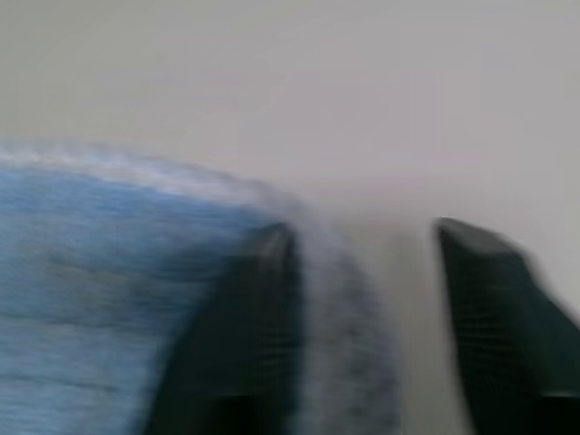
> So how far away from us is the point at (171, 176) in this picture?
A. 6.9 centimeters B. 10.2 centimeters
B. 10.2 centimeters
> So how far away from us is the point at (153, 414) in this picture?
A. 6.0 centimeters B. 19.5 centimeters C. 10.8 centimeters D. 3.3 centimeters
A. 6.0 centimeters
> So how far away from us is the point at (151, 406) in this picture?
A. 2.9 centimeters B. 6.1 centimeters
B. 6.1 centimeters
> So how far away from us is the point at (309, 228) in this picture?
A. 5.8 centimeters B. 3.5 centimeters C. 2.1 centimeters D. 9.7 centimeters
D. 9.7 centimeters
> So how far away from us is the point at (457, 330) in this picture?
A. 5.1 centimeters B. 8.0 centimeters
B. 8.0 centimeters
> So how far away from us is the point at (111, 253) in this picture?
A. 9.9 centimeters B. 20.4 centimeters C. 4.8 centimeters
A. 9.9 centimeters
